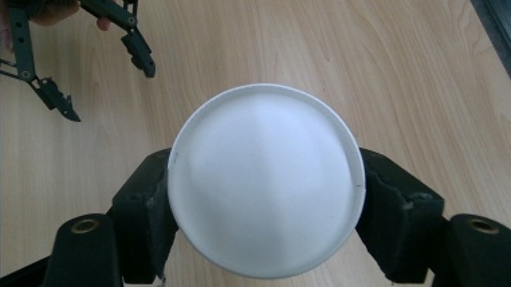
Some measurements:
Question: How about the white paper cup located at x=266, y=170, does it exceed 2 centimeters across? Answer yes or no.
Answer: yes

